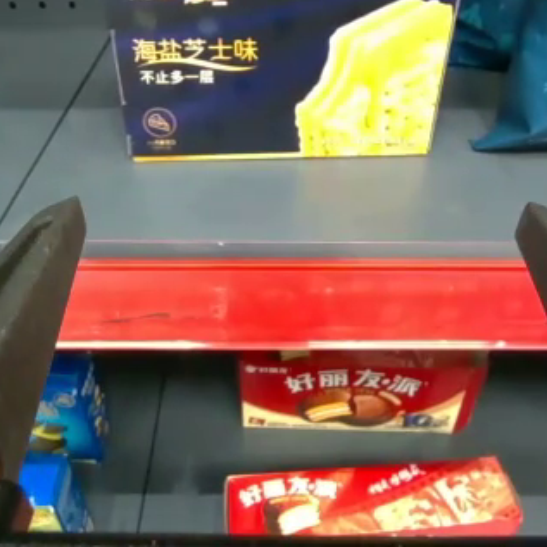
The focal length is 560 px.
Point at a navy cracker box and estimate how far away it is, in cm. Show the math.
Position in the image: (280, 30)
Opposite edges: (112, 47), (449, 42)
Size in pixels = √((449 - 112)² + (47 - 42)²) = 337 px
True size ≈ 16.4 cm
Distance = focal length × true size / size in pixels = 560 × 16.4 / 337 = 27.3 cm
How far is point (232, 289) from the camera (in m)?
0.245
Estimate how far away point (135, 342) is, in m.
0.252
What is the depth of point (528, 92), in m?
0.306
